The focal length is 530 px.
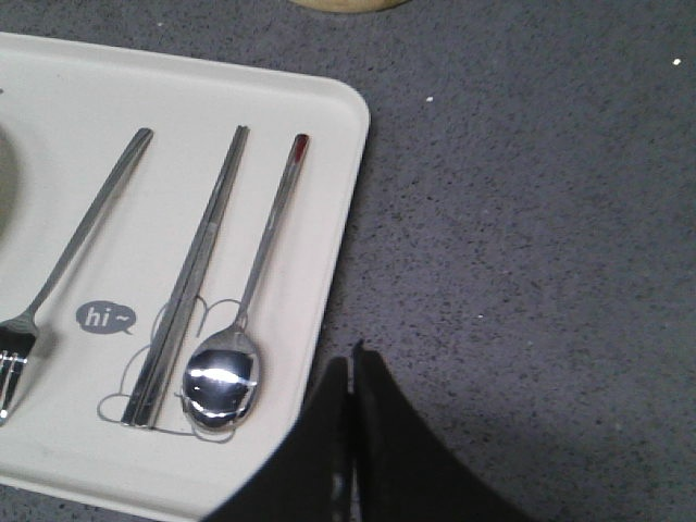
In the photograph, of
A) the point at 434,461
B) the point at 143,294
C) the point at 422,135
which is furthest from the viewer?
the point at 422,135

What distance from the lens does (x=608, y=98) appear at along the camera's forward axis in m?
0.36

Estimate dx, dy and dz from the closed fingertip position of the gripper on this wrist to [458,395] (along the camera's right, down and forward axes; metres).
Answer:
(0.053, 0.040, 0.148)

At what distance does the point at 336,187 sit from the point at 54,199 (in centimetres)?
16.6

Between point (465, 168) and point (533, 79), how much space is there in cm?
9.3

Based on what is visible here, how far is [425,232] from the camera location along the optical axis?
0.31 m

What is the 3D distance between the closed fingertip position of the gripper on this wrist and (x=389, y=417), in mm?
31

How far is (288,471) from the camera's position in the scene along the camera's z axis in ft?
0.24

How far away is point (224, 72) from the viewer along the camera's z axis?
0.36m

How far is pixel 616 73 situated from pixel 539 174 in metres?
0.11

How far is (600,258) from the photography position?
0.30m

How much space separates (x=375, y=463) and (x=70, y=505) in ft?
0.74

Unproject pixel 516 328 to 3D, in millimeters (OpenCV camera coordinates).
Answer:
(90, 42, 282)

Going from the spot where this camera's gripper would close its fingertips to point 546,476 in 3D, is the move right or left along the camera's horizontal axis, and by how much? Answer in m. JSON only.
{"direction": "right", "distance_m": 0.089}

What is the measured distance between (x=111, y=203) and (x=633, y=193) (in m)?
0.31

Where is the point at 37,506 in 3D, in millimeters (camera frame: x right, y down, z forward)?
(-138, 116, 242)

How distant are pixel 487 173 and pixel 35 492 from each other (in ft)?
0.95

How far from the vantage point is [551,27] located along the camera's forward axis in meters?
0.40

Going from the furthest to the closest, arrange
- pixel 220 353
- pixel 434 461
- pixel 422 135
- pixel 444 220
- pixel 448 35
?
1. pixel 448 35
2. pixel 422 135
3. pixel 444 220
4. pixel 220 353
5. pixel 434 461

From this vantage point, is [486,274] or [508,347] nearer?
[508,347]

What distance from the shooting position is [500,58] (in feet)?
1.25

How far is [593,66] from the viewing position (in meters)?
0.38

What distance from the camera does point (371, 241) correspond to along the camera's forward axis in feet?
1.01

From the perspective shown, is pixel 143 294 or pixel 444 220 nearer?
pixel 143 294

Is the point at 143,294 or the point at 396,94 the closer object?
the point at 143,294

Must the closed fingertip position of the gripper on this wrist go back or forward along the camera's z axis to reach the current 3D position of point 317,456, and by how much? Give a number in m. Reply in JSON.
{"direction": "back", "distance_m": 0.041}

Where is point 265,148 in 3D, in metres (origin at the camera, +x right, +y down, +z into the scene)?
(-0.050, -0.063, 0.339)
